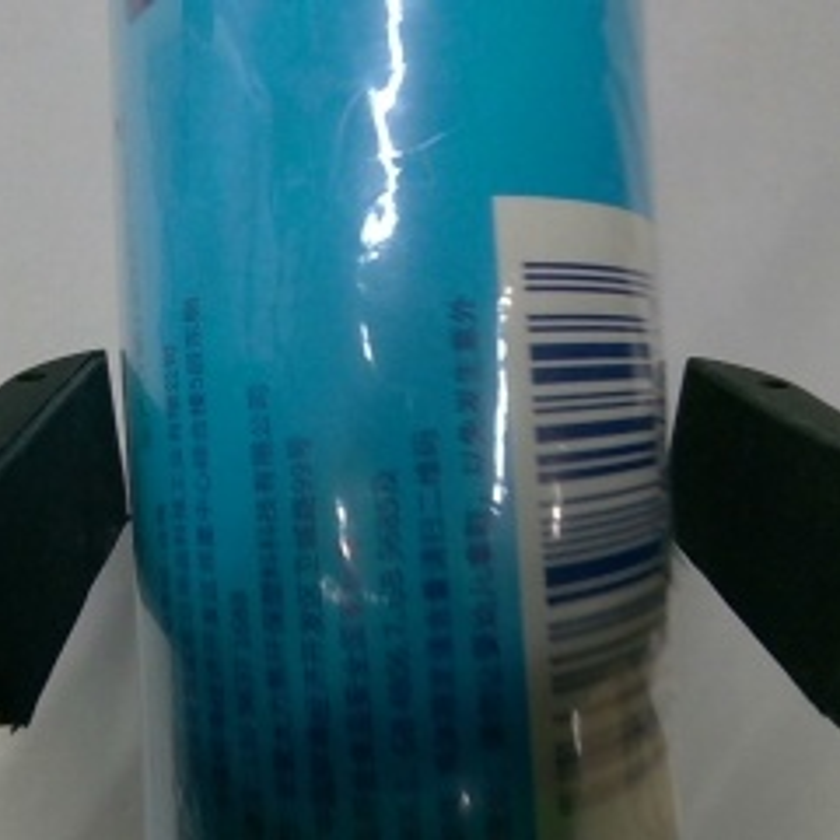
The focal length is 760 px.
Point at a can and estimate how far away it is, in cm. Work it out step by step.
Location: (337, 264)
Endpoints: (132, 425), (668, 414)
Span in the image = sqrt((668 - 132)**2 + (425 - 414)**2) = 536 px
True span ~ 5.1 cm
Distance from the camera = focal length * true span / span in the image = 760 * 5.1 / 536 = 7.2 cm
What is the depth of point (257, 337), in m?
0.07
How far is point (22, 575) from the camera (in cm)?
7.4
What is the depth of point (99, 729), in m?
0.12
